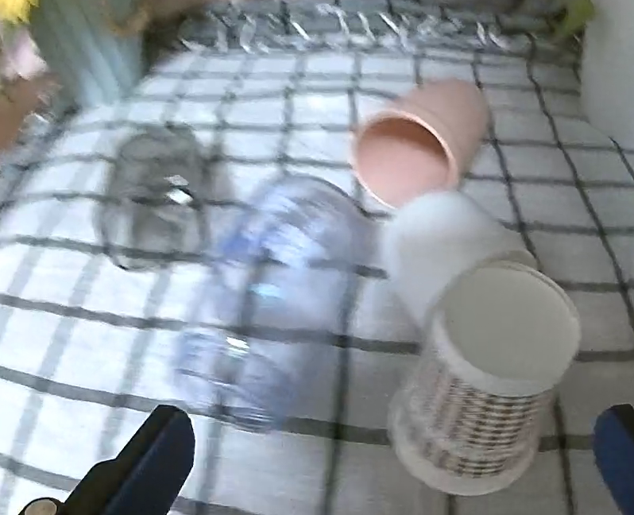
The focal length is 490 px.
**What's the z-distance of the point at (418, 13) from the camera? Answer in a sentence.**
Looking through the camera, the point at (418, 13) is about 49.9 cm away.

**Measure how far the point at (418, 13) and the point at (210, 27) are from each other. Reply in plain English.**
Straight-line distance, the point at (418, 13) to the point at (210, 27): 24.3 cm.

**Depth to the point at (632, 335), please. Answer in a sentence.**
In this image, the depth of the point at (632, 335) is roughly 24.4 cm.

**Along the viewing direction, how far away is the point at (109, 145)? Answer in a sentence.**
The z-distance from the camera to the point at (109, 145) is 42.0 cm.

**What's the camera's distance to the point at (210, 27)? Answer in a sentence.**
Measured from the camera, the point at (210, 27) is 53.1 cm away.

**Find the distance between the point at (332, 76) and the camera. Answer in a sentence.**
The depth of the point at (332, 76) is 47.3 cm.

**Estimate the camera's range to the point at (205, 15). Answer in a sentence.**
The range from the camera to the point at (205, 15) is 52.8 cm.

